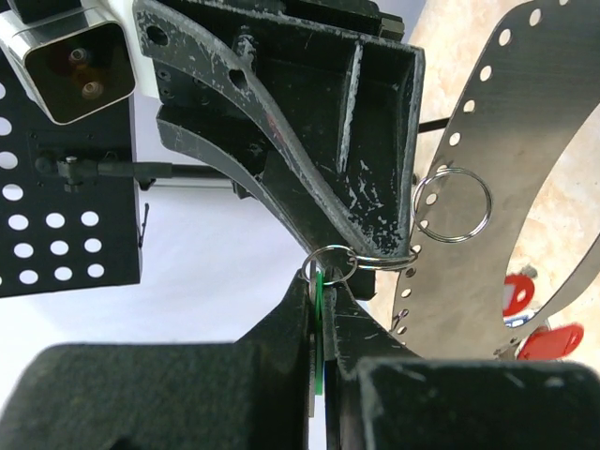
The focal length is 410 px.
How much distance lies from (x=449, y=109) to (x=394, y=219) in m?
0.52

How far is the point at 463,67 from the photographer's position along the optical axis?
0.55 metres

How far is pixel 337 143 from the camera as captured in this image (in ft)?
0.46

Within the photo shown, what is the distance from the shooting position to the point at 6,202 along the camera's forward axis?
0.55 meters

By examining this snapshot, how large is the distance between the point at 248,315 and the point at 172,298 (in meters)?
0.16

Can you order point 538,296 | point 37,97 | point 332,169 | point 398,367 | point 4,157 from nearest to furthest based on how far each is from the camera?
point 398,367
point 332,169
point 37,97
point 538,296
point 4,157

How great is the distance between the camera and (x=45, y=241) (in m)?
0.58

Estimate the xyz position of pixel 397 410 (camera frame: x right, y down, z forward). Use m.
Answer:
(0.008, 0.014, 0.031)

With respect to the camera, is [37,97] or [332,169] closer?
[332,169]

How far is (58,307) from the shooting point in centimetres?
76.9

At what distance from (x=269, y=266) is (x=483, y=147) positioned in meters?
0.76

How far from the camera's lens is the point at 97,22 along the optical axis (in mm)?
161

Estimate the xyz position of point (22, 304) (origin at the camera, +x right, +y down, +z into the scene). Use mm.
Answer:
(-505, 145, 759)

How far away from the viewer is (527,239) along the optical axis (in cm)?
44.0

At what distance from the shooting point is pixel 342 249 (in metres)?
0.14

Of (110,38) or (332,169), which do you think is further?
(110,38)

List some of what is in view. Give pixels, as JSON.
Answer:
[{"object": "keyring", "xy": [486, 191]}, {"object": "green-tagged key", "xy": [321, 338]}]

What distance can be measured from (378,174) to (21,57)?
0.14m
